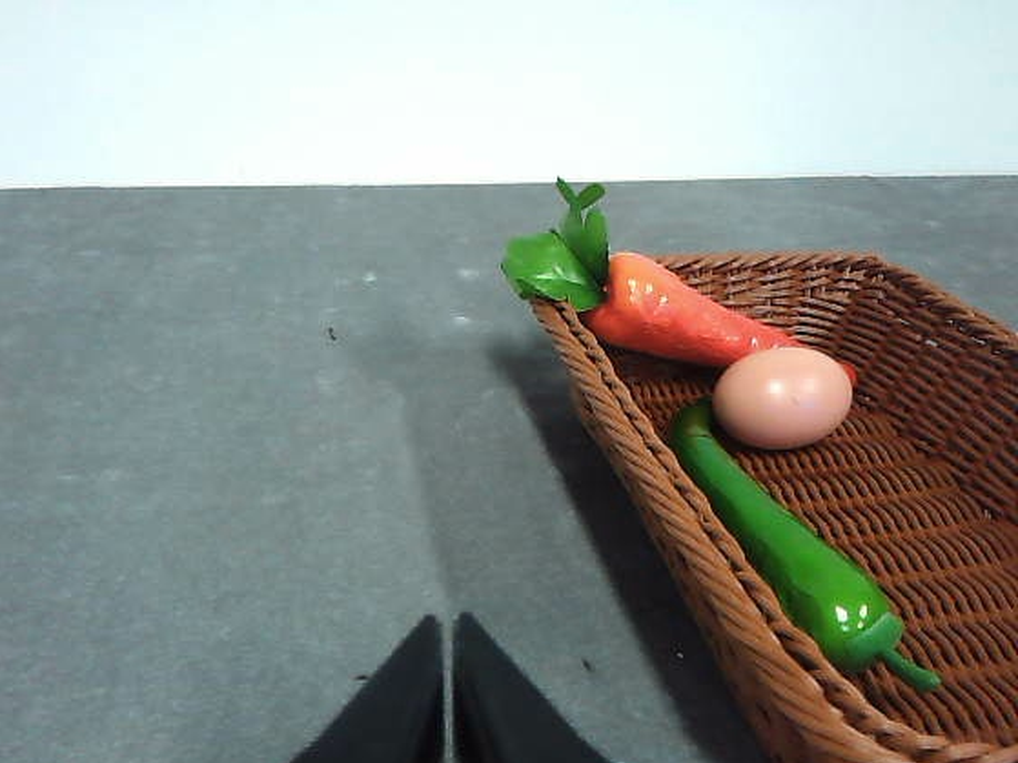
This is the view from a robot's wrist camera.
For the egg at (782,399) to end up where the basket at (911,487) is, the camera-frame move is 5.6 cm right, 3.7 cm down and 0.5 cm forward.
As the camera sees it, getting the basket at (911,487) to the green pepper at (825,590) takes a move of 8.2 cm left, 2.5 cm down and 10.1 cm back.
from the camera's view, the carrot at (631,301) is, relative to the green pepper, on the left.
Pushing the carrot to the green pepper moves it, in depth from the camera, closer
